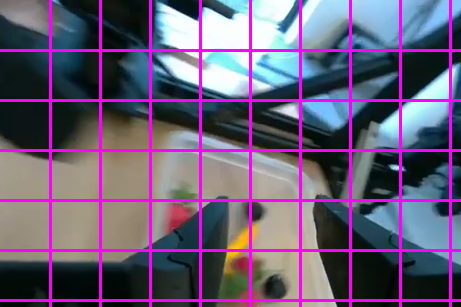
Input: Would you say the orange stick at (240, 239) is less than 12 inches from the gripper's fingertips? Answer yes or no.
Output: yes
